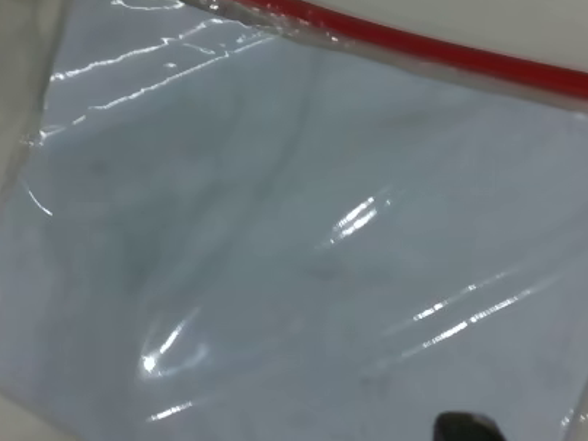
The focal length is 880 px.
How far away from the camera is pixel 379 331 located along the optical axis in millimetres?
336

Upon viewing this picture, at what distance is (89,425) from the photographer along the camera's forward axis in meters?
0.368

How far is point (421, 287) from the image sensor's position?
0.336 meters

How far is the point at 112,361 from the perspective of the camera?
373mm

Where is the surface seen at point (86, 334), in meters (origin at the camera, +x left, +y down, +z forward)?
(0.090, 0.050, 0.382)

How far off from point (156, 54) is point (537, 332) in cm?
21.8

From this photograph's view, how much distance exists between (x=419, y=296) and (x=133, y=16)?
206 mm

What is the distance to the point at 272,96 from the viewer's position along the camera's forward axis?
388mm

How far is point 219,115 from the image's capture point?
1.296 feet

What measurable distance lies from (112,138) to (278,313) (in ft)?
0.406

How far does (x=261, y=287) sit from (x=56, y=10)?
0.197 m

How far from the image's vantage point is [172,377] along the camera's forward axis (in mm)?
360

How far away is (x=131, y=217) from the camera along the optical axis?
393 millimetres

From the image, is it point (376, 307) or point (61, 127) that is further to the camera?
point (61, 127)

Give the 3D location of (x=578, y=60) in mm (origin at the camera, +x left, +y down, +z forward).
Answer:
(-108, -61, 345)

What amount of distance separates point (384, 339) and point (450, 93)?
0.338ft

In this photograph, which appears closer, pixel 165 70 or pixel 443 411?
pixel 443 411

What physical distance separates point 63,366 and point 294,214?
12.2 cm

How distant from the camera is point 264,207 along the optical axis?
37.1 cm

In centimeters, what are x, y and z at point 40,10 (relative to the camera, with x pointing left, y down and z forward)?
(13.2, -10.9, 45.7)
